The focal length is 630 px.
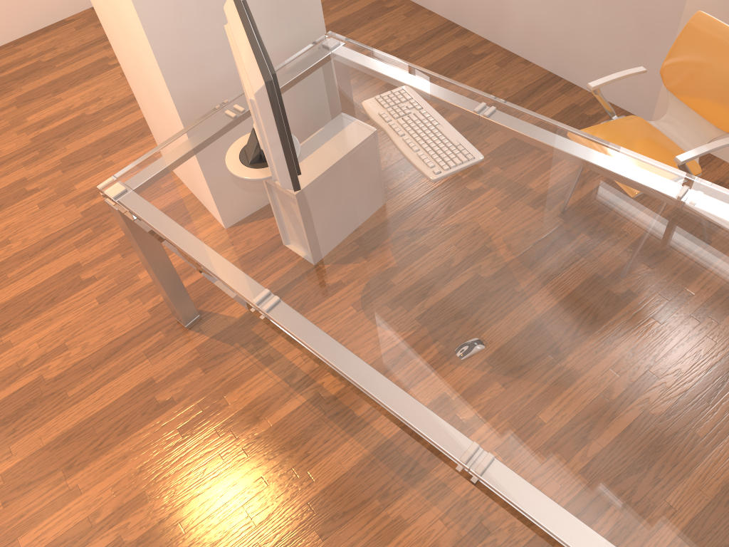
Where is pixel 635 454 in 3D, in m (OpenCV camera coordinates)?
(0.56, 0.37, 1.30)

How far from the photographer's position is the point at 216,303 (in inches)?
104

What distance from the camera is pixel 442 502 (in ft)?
6.63

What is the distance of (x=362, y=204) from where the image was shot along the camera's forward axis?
6.07 feet

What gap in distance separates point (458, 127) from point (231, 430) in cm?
131

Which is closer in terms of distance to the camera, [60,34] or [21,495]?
[21,495]

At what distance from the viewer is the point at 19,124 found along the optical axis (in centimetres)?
365

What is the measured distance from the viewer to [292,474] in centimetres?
214

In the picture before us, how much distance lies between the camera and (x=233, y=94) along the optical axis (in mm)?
2489

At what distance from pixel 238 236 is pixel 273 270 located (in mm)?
182

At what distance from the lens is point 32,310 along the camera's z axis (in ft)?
8.98

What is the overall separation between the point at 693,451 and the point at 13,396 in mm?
2361

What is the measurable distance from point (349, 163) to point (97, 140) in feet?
6.89

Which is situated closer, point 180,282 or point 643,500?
point 643,500

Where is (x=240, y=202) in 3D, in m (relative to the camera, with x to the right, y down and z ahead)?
(-0.38, -0.21, 1.92)

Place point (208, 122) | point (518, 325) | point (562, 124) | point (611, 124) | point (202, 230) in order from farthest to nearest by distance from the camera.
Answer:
point (611, 124) > point (208, 122) > point (562, 124) > point (202, 230) > point (518, 325)

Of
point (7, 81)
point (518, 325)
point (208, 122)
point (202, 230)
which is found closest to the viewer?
point (518, 325)

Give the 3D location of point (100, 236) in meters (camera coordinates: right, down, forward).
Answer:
(-1.25, -0.17, 2.98)

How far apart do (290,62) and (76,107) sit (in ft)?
6.37

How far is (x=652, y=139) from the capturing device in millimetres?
2324

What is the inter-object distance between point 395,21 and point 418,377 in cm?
303

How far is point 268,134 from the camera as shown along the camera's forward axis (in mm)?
1696
